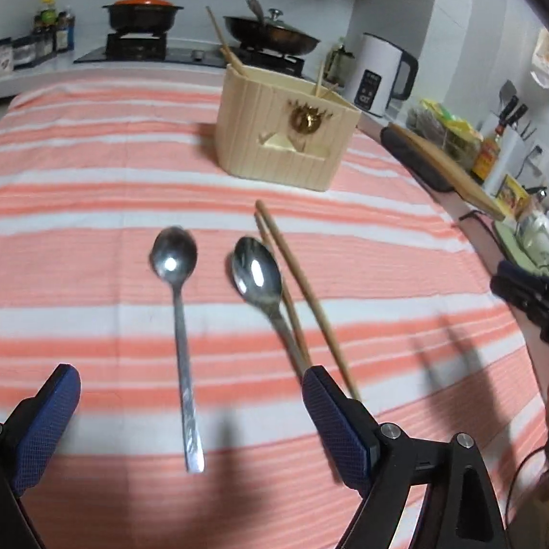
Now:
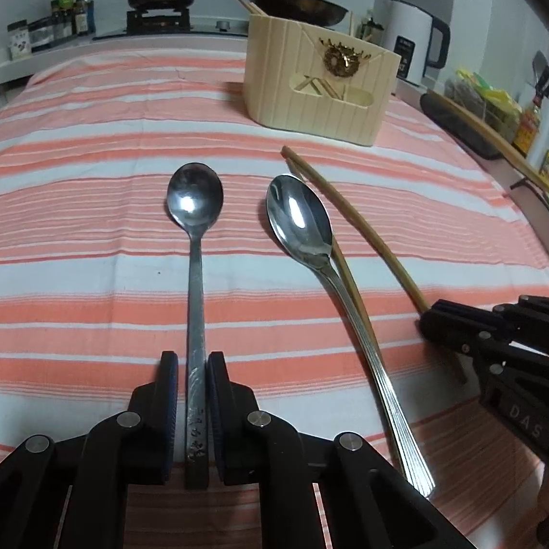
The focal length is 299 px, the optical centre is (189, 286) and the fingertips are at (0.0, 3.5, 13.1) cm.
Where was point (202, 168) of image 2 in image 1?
[180, 232]
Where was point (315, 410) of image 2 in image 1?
[265, 418]
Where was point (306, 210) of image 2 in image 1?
[262, 266]
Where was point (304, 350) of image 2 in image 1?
[257, 376]
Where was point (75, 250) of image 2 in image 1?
[82, 297]
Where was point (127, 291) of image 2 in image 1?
[128, 333]
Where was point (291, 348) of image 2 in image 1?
[249, 374]
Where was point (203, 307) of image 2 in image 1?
[187, 347]
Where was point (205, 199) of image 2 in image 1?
[183, 258]
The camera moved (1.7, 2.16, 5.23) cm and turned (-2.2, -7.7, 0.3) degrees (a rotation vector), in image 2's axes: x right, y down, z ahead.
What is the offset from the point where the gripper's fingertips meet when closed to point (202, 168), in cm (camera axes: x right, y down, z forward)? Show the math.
Same point in image 1: (180, 232)
Lens distortion: too large to triangulate
Depth by eye ≈ 17.5 cm
Right of the camera ≈ 0.8 cm
Down from the camera ≈ -7.3 cm
From the fingertips = (right, down, depth) - fingertips = (0.8, -7.3, 17.5) - (0.0, 3.5, 13.1) = (0.8, -10.8, 4.4) cm
Between the fingers? no
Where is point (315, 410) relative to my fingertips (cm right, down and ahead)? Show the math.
Same point in image 1: (265, 418)
Lens distortion: too large to triangulate
Depth by eye ≈ 11.2 cm
Right of the camera ≈ 5.4 cm
Down from the camera ≈ 5.4 cm
From the fingertips = (right, down, depth) - fingertips = (5.4, 5.4, 11.2) - (0.0, 3.5, 13.1) = (5.4, 1.9, -1.9) cm
Between the fingers? no
